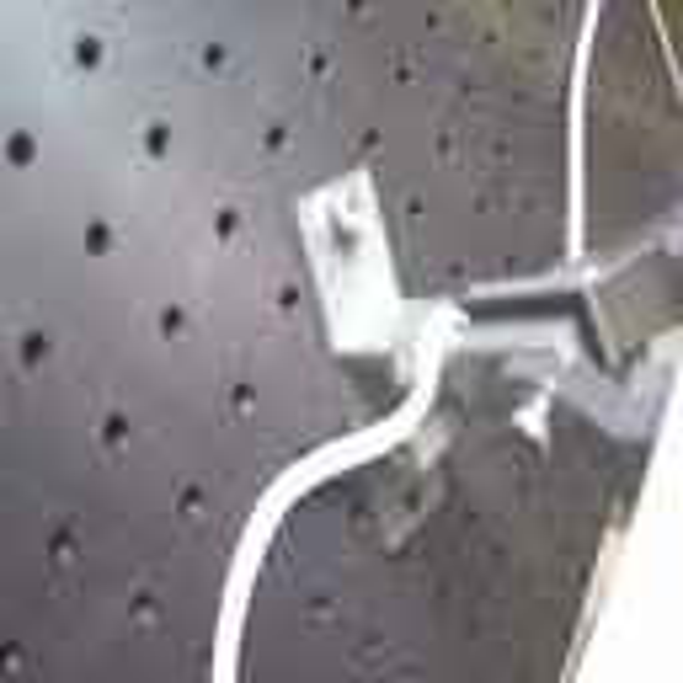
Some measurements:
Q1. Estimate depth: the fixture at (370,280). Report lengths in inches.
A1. 6.7 in

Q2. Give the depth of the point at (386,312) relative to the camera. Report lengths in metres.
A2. 0.171 m

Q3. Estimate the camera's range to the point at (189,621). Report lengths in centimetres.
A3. 13.6 cm

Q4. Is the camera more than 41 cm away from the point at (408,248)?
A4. nope

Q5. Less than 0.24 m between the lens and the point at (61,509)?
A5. yep

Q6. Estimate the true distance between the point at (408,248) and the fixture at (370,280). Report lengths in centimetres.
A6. 2.1 cm

